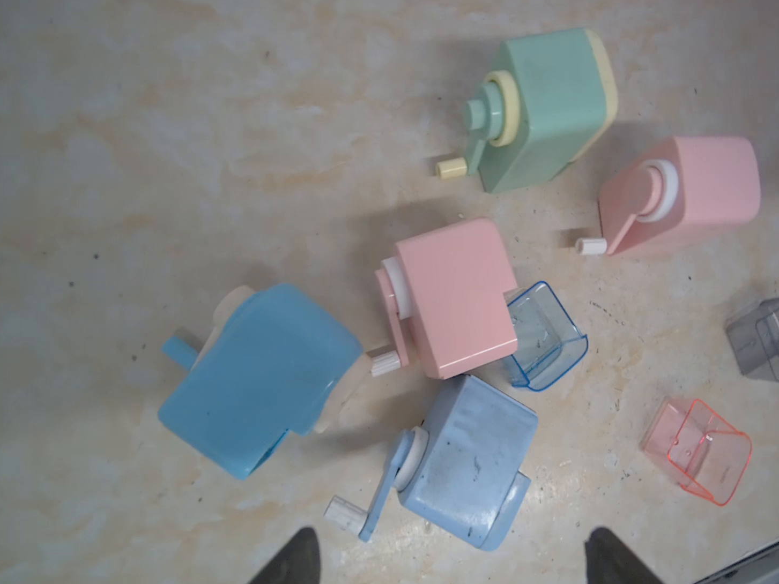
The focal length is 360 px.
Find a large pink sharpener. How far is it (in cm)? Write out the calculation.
Position in the image: (447, 276)
Endpoints: (442, 228), (445, 378)
Apparent size = √((445 − 442)² + (378 − 228)²) = 150 px
True size ≈ 7.6 cm
Distance = focal length × true size ÷ apparent size = 360 × 7.6 ÷ 150 = 18.2 cm
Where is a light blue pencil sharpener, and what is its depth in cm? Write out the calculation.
Position in the image: (454, 477)
Endpoints: (394, 444), (515, 515)
Apparent size = √((515 − 394)² + (515 − 444)²) = 140 px
True size ≈ 7.3 cm
Distance = focal length × true size ÷ apparent size = 360 × 7.3 ÷ 140 = 18.8 cm
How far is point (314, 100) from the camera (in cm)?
23.4
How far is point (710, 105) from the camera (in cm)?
31.8
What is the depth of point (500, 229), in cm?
26.1
